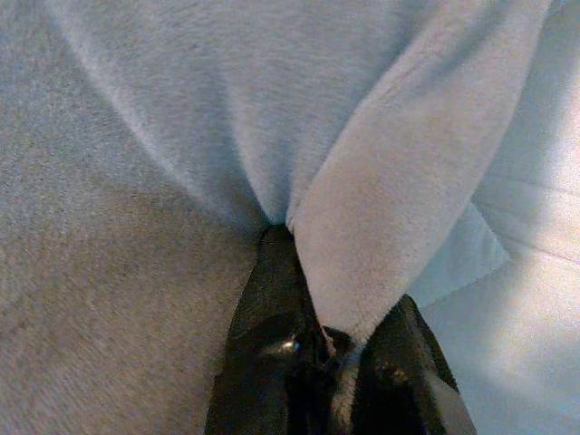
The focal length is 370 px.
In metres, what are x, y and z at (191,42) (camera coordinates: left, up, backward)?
(0.017, 0.030, -0.065)

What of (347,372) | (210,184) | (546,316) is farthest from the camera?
(546,316)

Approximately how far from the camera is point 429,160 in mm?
64

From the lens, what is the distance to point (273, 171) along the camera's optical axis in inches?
3.06

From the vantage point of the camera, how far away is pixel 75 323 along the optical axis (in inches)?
2.71

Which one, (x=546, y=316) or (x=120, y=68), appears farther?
(x=546, y=316)

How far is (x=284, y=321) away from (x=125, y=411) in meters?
0.034

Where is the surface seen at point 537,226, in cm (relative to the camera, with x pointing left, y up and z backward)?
(-8.9, -0.4, -13.3)

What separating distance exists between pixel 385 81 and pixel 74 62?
59mm

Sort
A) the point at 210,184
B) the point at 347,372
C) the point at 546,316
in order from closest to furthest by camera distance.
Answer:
the point at 347,372, the point at 210,184, the point at 546,316

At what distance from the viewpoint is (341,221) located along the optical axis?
64 millimetres

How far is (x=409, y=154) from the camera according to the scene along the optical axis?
64 mm

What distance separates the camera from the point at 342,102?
0.229 feet

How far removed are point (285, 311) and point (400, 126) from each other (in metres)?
0.038

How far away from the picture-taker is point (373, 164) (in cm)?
6.4

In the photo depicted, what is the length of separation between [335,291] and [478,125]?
0.131 ft

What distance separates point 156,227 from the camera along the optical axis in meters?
0.080

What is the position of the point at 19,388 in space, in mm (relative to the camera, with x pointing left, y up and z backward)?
(45, -29, -62)

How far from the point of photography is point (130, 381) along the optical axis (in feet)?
0.224

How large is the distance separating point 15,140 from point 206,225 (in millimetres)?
40

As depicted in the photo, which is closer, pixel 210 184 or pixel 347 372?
pixel 347 372

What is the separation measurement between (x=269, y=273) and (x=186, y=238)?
2.5cm

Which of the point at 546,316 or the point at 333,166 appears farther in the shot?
the point at 546,316
